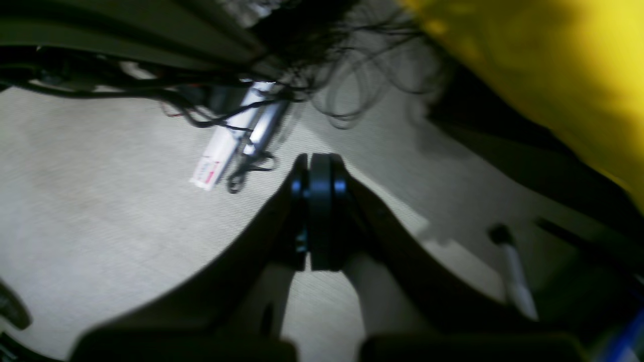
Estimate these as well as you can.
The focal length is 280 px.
The camera is separated from point [319, 208] by 92 millimeters.
Looking through the camera, point [317, 205] is about 92 millimeters away.
